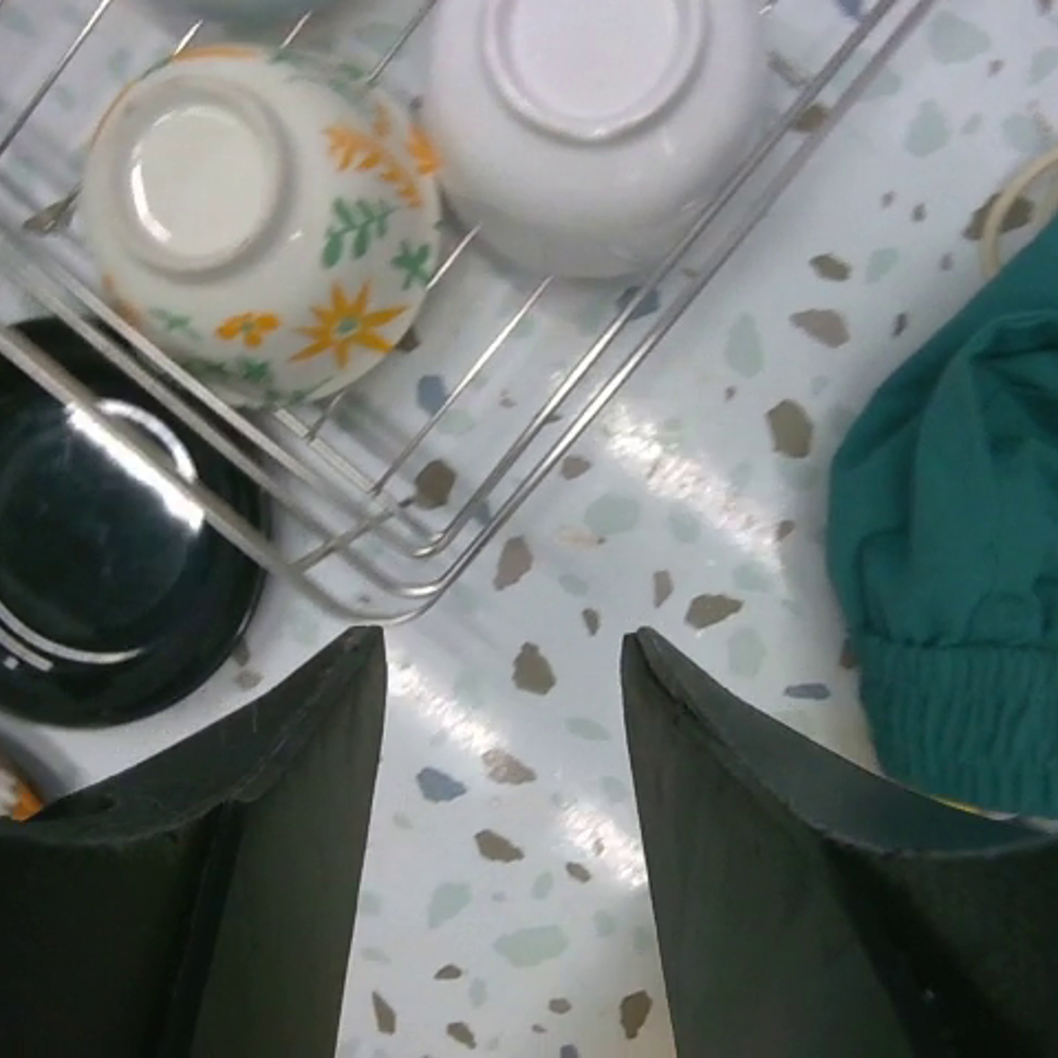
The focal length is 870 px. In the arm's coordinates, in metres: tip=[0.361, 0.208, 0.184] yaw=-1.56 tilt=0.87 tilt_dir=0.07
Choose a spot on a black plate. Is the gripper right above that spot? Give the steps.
Black plate: pixel (60, 583)
Where the gripper would land: (534, 586)
Offset right in the image ≈ -0.181 m
Offset up in the image ≈ 0.001 m
Image right, in the arm's axes = (cos(yaw), sin(yaw)) = (cos(-1.56), sin(-1.56)) = (0.011, -1.000)
Image up, in the arm's axes = (-sin(yaw), cos(yaw)) = (1.000, 0.011)
Move = offset right × image right + offset up × image up = -0.181 × (0.011, -1.000) + 0.001 × (1.000, 0.011) = (-0.001, 0.181) m
New position = tip + move = (0.361, 0.208) + (-0.001, 0.181) = (0.360, 0.389) m
Length of the move = √((-0.001)² + 0.181²) = 0.181 m
Lined up (within 0.02 m)? 0.181 ≥ 0.02, so no
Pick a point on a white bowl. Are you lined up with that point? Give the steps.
White bowl: pixel (589, 122)
Where the gripper would land: (534, 586)
Offset right in the image ≈ 0.017 m
Offset up in the image ≈ 0.131 m
Image right, in the arm's axes = (cos(yaw), sin(yaw)) = (cos(-1.56), sin(-1.56)) = (0.011, -1.000)
Image up, in the arm's axes = (-sin(yaw), cos(yaw)) = (1.000, 0.011)
Move = offset right × image right + offset up × image up = 0.017 × (0.011, -1.000) + 0.131 × (1.000, 0.011) = (0.131, -0.016) m
New position = tip + move = (0.361, 0.208) + (0.131, -0.016) = (0.492, 0.192) m
Length of the move = √(0.131² + (-0.016)²) = 0.132 m
Lined up (within 0.02 m)? 0.132 ≥ 0.02, so no
